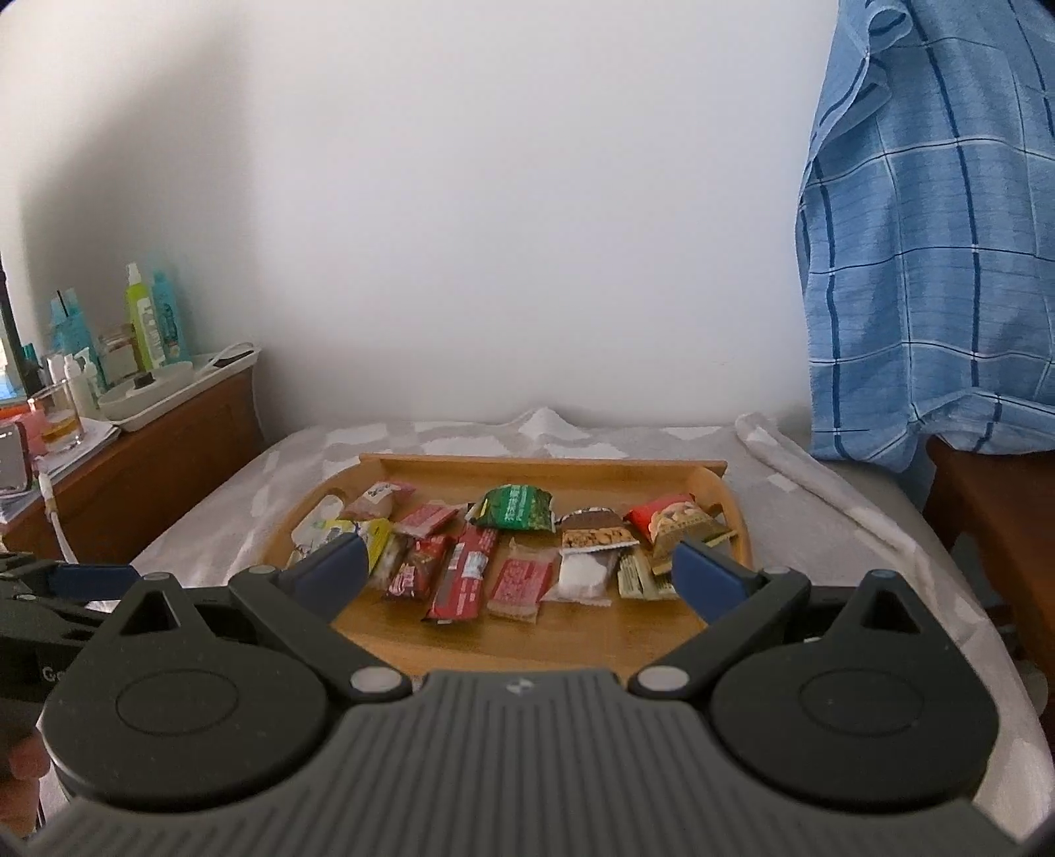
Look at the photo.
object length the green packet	0.062 m.
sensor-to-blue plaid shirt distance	0.357 m.
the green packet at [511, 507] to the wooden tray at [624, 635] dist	0.145 m.
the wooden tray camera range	0.281 m.
